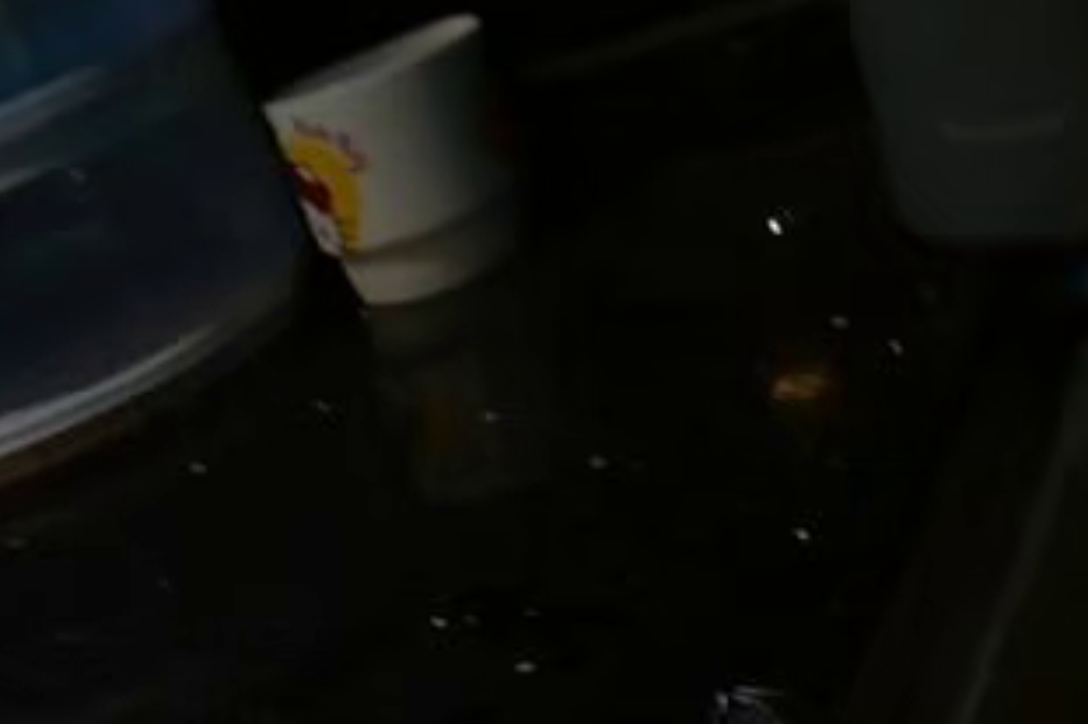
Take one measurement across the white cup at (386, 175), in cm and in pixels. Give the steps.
Real size ≈ 7.6 cm
Edges: (306, 205), (499, 134)
Apparent size = √((499 - 306)² + (205 - 134)²) = 206 px
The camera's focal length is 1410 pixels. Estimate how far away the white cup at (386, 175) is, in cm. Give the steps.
Distance from the camera = focal length · real size / apparent size = 1410 · 7.6 / 206 = 52.0 cm
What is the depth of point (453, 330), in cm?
48.3
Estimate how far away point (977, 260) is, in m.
0.370
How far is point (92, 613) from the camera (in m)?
0.387
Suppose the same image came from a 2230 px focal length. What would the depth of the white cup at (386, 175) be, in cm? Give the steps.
Distance from the camera = focal length · real size / apparent size = 2230 · 7.6 / 206 = 82.3 cm
